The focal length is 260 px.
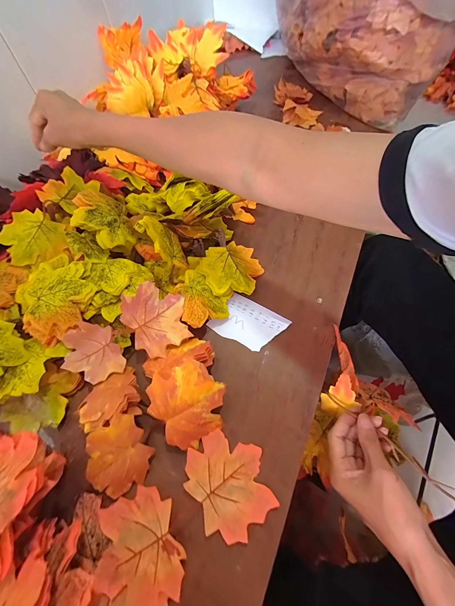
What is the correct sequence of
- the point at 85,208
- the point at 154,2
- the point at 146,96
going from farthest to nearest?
the point at 154,2, the point at 146,96, the point at 85,208

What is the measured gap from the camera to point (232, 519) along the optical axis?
0.258m

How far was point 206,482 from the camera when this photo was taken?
27.3 cm

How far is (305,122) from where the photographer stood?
1.984ft

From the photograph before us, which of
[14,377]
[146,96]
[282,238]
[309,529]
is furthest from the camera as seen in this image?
[309,529]

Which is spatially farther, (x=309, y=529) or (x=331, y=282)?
(x=309, y=529)

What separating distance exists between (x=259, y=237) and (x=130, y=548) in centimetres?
42.3

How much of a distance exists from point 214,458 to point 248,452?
37 mm

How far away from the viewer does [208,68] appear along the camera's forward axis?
1.785 feet

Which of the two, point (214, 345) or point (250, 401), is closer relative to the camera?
point (250, 401)

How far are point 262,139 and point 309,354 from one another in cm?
25.0

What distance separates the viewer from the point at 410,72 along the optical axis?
53.2 centimetres

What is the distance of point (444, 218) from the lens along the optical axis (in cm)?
17.4

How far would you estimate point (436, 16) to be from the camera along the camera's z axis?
0.481 metres

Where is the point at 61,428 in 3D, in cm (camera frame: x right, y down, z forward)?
(-19.5, 14.8, 31.1)

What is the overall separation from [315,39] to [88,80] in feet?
1.795

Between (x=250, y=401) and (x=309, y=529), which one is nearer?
(x=250, y=401)

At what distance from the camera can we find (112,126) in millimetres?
315

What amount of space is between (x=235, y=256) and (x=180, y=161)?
5.90 inches

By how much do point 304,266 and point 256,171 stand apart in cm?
19.3

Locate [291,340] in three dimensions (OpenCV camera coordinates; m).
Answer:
(0.086, 0.050, 0.352)

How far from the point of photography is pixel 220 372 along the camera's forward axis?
333 millimetres

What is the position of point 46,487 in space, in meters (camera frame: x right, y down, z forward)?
(-0.162, 0.165, 0.236)
